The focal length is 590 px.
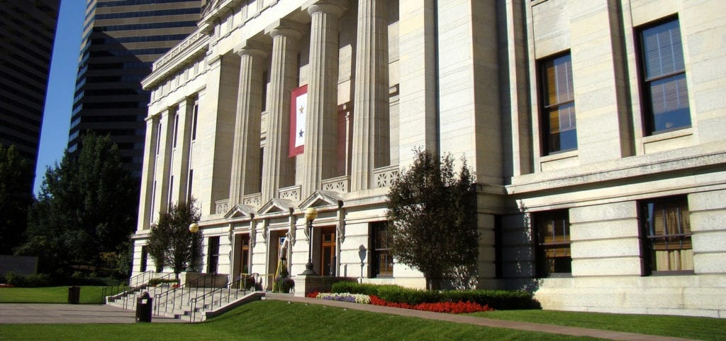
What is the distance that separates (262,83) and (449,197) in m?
25.5

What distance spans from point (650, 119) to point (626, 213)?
140 inches

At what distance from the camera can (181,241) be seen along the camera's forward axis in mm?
42094

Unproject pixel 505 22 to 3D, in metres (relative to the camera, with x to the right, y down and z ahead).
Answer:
(6.14, -6.35, 25.48)

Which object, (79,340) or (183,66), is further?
(183,66)

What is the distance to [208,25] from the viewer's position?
47.8 meters

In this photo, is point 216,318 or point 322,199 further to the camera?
point 322,199

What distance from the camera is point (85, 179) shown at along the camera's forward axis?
241 ft

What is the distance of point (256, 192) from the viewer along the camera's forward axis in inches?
1581

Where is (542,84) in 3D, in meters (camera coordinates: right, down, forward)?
(7.35, -3.53, 24.34)

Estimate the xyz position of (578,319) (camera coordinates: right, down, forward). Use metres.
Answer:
(6.13, 4.22, 16.86)

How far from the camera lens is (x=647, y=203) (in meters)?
19.4

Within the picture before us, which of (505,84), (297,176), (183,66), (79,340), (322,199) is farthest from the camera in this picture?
(183,66)

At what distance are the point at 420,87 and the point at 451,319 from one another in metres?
12.6

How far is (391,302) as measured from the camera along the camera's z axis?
21.7 meters

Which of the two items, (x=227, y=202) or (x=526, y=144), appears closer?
(x=526, y=144)

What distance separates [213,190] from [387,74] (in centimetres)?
1862

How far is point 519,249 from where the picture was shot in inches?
904

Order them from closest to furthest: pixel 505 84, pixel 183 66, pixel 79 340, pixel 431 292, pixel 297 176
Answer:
pixel 79 340, pixel 431 292, pixel 505 84, pixel 297 176, pixel 183 66

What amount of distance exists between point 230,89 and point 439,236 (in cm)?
2849

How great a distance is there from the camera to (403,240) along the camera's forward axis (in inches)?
891

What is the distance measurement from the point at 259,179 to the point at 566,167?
25328 mm

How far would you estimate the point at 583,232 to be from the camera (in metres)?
20.8
